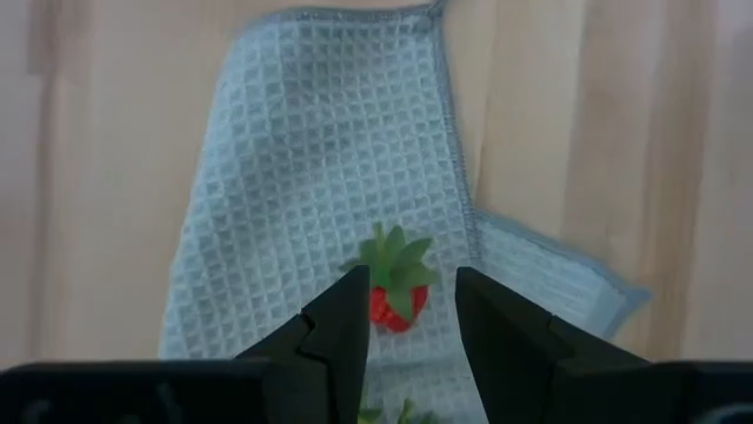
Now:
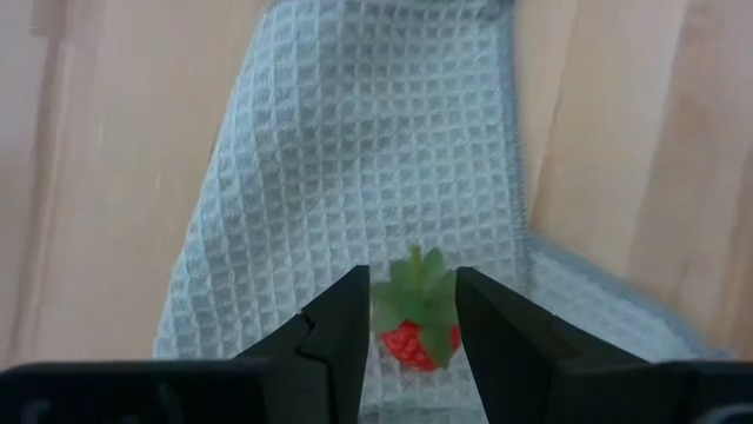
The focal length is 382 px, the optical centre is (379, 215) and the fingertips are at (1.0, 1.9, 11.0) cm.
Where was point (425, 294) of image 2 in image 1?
[390, 264]
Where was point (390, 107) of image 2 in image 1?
[346, 113]
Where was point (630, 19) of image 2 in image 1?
[541, 22]
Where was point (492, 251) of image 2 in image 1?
[444, 225]
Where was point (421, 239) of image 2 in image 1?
[384, 221]
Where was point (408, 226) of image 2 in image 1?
[372, 211]
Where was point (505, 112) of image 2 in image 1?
[444, 108]
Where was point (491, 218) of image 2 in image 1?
[441, 198]
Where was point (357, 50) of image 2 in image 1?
[313, 66]
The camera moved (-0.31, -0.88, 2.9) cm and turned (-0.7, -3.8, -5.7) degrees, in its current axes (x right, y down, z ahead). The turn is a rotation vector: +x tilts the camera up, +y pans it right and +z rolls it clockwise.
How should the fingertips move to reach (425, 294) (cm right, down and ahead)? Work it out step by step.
Same point in image 1: (390, 264)
Lens distortion: small
Without the rotation = (390, 264) rotated by (0.7, 3.8, 5.7) degrees = (411, 262)
Parallax in y = 262 - 294 = -32 px
Pixels from centre = 262 - 215 = 47 px
Depth = (focal length · move down - pixels from centre · move ahead) / parallax = (382 · (-0.88) - 47 · 2.9) / (-32) = (-336.16 - 136.3) / (-32) = -472.46 / (-32) = 14.8 cm
Right of the camera = (x - centre x) · depth / focal length = (425 - 379) · 14.8 / 382 = 1.8 cm
Down from the camera = (y - centre y) · depth / focal length = (294 - 215) · 14.8 / 382 = 3.1 cm
Offset = (right, down, depth) - fingertips = (1.8, 3.1, 14.8) - (1.0, 1.9, 11.0) = (0.8, 1.2, 3.8) cm
Between the fingers? no
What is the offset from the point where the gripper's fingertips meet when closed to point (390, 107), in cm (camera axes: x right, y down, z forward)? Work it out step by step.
Same point in image 1: (346, 113)
Lens distortion: small
Without the rotation = (346, 113) rotated by (0.7, 3.8, 5.7) degrees = (382, 107)
Parallax in x = 382 - 390 = -8 px, too small to triangulate
Estimated depth ≈ 15.9 cm
Right of the camera = (x - centre x) · depth / focal length = (390 - 379) · 15.9 / 382 = 0.5 cm
Down from the camera = (y - centre y) · depth / focal length = (107 - 215) · 15.9 / 382 = -4.5 cm
Offset = (right, down, depth) - fingertips = (0.5, -4.5, 15.9) - (1.0, 1.9, 11.0) = (-0.5, -6.4, 4.9) cm
Between the fingers? no
